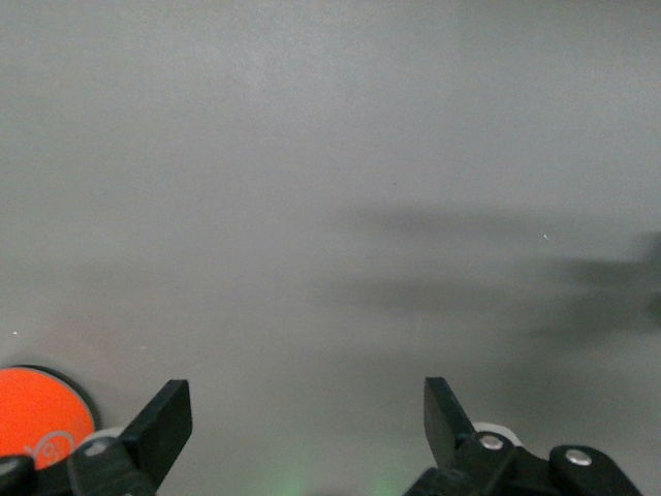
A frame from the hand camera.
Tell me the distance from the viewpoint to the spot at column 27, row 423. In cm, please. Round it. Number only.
53

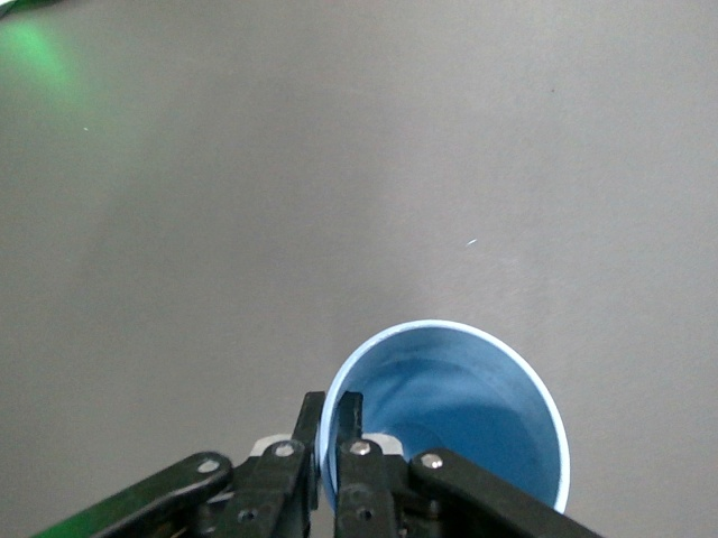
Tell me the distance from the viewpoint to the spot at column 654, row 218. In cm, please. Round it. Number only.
35

